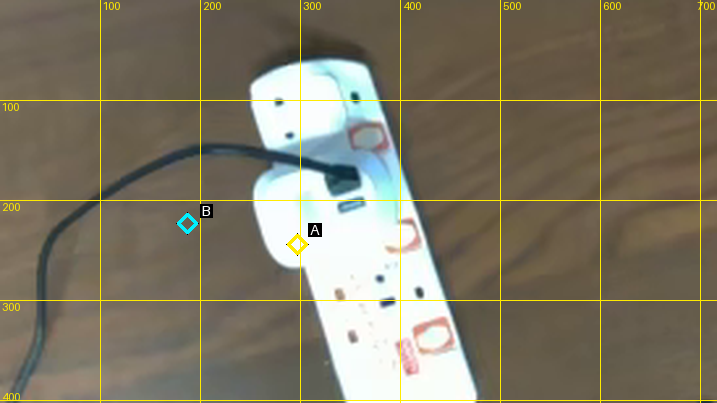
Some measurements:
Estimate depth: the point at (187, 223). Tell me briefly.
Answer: The depth is 0.471 m.
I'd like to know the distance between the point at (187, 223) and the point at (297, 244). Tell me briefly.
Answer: Roughly 0.085 m.
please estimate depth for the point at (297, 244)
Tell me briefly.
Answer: Depth: 0.419 m.
